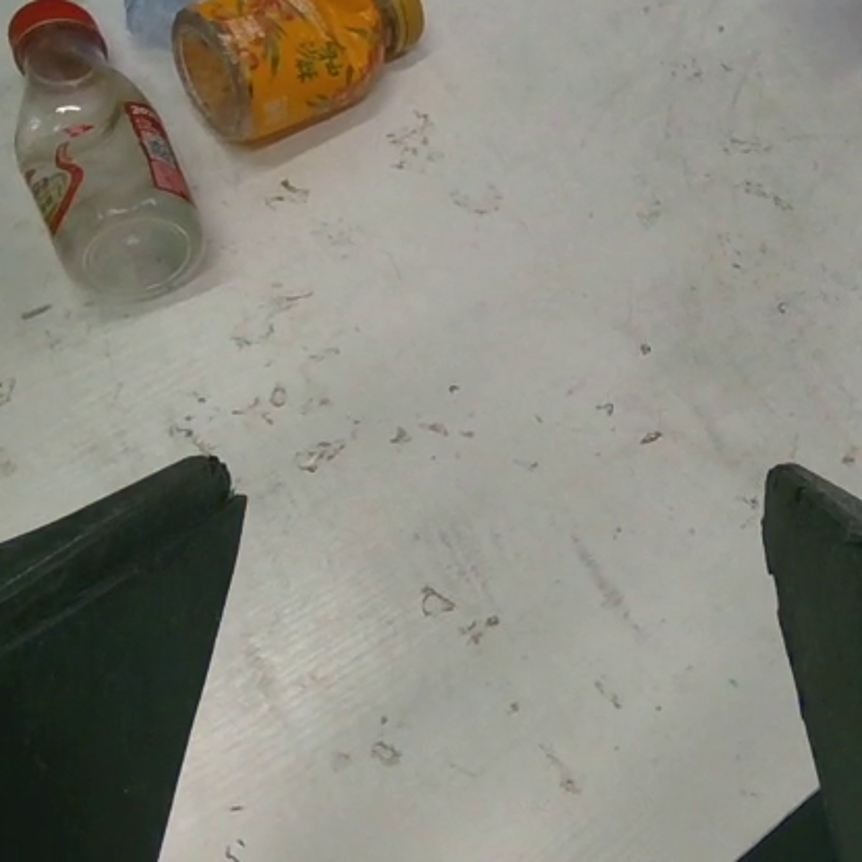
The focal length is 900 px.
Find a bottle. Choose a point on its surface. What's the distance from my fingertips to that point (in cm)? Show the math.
Where the fingertips would meet: pixel (494, 478), depth ≈ 14.9 cm
Bottle: pixel (100, 168), depth ≈ 35.9 cm
Ahead = object depth - fingertip depth = 35.9 - 14.9 = 21.0 cm
Right of the fingertips ≈ -16.6 cm
Down from the fingertips ≈ -10.0 cm
Straight-line distance = √(ahead² + right² + down²) = √(21.0² + (-16.6)² + (-10.0)²) = 28.6 cm
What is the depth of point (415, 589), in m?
0.366
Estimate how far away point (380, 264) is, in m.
0.424
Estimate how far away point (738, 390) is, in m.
0.427
